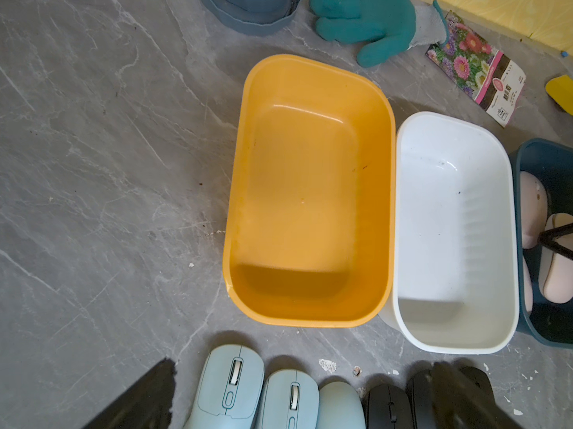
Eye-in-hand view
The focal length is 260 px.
1. Were the black mouse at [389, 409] moved across to the gripper's other side, would it appear left of the gripper in the image?
Yes.
2. If I poke the black mouse on its right side, will it slide toward the centre of the photo?
Yes.
